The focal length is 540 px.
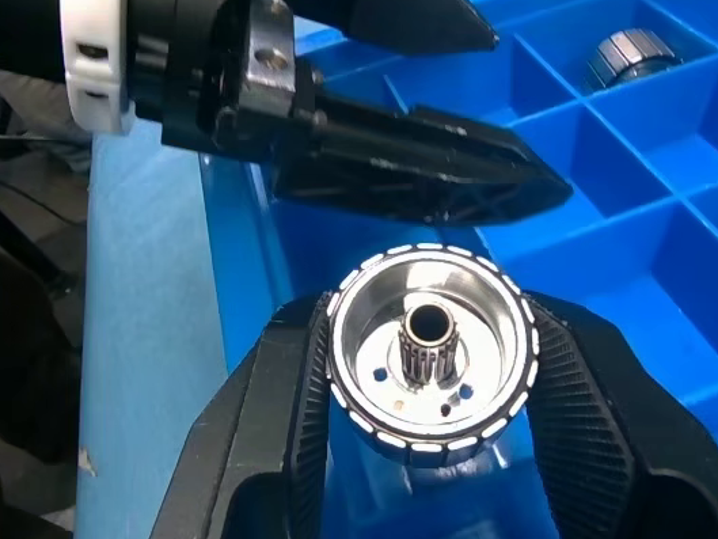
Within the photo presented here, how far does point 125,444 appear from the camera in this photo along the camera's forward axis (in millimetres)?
184

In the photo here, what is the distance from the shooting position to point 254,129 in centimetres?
10.3

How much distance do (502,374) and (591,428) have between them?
18 mm

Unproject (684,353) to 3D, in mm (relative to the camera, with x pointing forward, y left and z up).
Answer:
(157, -96, -25)

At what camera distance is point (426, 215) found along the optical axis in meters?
0.128

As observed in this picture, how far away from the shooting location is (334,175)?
11.2 centimetres

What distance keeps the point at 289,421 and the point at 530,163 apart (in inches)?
3.79

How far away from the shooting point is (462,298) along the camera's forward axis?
0.094 meters

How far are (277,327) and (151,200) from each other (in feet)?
0.661

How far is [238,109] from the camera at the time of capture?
0.099 m

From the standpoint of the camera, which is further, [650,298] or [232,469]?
[650,298]

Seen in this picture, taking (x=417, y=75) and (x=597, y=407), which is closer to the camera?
(x=597, y=407)

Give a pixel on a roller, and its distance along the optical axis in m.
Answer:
(429,350), 0.083 m

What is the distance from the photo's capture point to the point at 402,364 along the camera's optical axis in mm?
90

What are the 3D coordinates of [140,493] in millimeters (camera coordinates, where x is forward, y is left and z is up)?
(174, 70, -72)

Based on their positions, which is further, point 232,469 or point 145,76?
point 145,76

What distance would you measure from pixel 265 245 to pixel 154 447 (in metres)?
0.092

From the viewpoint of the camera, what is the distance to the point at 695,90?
182 mm
